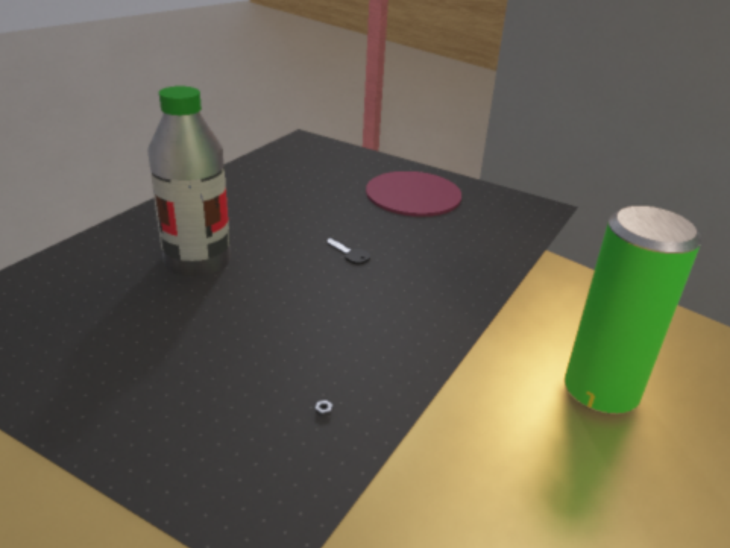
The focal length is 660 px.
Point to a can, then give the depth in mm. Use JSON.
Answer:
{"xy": [630, 307], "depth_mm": 390}

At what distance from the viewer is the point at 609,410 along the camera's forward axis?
43.3 cm

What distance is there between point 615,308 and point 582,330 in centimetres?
3.7

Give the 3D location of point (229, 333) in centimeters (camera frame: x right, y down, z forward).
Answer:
(-10.1, 4.4, 49.4)

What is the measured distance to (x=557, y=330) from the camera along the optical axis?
518mm

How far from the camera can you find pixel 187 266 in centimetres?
55.2

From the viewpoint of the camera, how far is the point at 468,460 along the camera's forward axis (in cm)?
40.0

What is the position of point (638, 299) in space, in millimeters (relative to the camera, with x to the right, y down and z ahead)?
(162, 15, 386)

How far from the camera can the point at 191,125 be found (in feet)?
1.651

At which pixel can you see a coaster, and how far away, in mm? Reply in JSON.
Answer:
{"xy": [413, 193], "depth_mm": 704}

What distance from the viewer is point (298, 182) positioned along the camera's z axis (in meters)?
0.721

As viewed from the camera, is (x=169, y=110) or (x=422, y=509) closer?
(x=422, y=509)

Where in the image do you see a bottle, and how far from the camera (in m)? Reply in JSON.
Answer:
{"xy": [188, 187], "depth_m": 0.514}

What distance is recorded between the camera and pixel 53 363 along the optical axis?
457 mm

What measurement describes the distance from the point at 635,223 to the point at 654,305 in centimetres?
5.0

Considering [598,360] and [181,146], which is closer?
[598,360]

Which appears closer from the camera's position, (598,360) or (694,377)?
(598,360)

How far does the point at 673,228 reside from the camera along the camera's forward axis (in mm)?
383

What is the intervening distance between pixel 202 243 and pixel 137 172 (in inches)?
94.30

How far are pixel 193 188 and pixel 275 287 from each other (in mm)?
102
